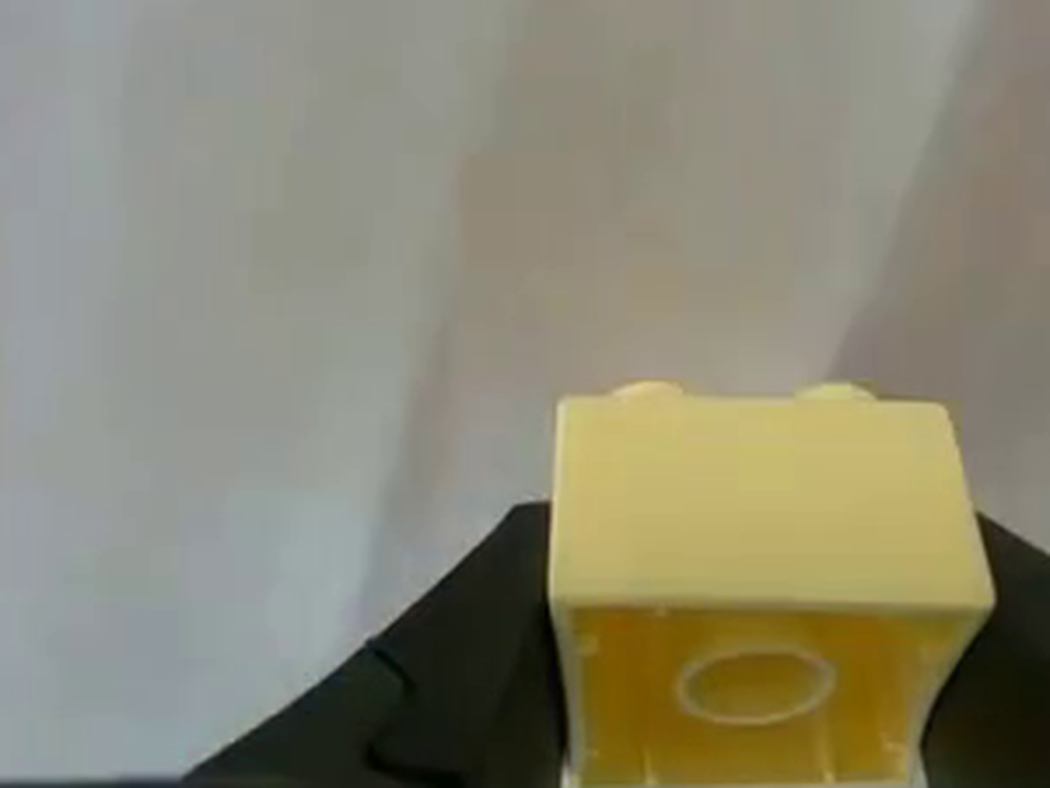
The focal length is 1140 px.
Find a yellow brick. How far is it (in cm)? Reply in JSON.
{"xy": [771, 583], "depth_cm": 8.1}
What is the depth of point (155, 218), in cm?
11.6
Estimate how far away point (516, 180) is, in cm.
12.0
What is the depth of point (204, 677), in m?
0.14
